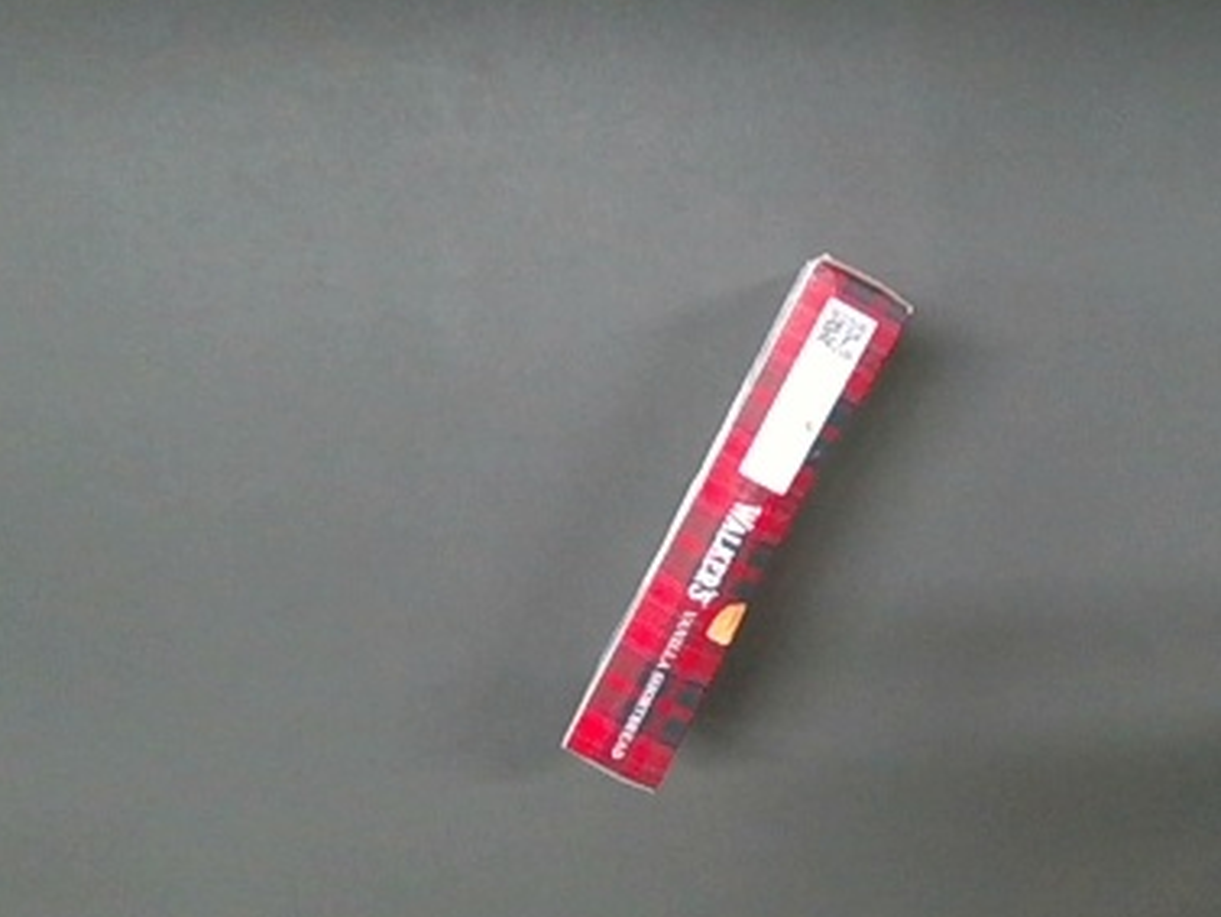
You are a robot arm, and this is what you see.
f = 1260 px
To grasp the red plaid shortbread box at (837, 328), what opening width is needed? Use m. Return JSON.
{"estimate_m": 0.039}
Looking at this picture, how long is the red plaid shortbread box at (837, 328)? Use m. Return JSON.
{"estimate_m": 0.213}
